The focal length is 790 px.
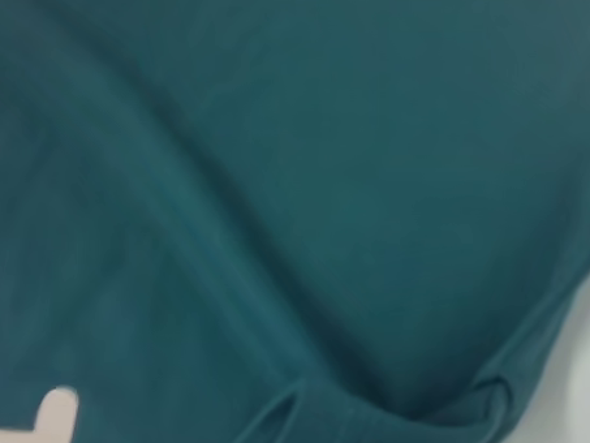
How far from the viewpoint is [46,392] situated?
0.266 m

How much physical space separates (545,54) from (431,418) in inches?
6.51

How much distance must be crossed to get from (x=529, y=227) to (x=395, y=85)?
0.269ft

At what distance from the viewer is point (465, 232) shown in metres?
0.285

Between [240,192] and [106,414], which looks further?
[240,192]

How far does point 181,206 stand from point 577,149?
15.2 centimetres

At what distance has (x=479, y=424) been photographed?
235 millimetres

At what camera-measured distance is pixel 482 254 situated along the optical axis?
0.279m

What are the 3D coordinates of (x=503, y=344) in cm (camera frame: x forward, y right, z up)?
(25.5, 6.8, -4.0)

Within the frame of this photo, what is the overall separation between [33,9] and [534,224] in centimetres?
23.5

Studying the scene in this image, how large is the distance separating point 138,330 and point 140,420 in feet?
0.103

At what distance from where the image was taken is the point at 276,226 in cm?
29.2

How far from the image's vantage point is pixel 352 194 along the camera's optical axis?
29.6 cm

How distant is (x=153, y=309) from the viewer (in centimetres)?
27.8

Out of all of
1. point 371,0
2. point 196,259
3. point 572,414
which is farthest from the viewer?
point 371,0

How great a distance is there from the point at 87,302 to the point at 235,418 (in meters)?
0.069

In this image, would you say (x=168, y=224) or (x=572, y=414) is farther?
(x=168, y=224)

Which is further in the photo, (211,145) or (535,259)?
(211,145)

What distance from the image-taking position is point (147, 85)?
0.330 m

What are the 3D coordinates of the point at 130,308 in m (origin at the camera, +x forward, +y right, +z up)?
(0.279, -0.058, -0.030)

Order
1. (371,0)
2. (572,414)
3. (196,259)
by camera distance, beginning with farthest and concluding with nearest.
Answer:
(371,0) > (196,259) > (572,414)

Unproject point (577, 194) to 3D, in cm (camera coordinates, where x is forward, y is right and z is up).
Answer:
(28.9, 10.4, 1.0)

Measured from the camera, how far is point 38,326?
0.278 meters
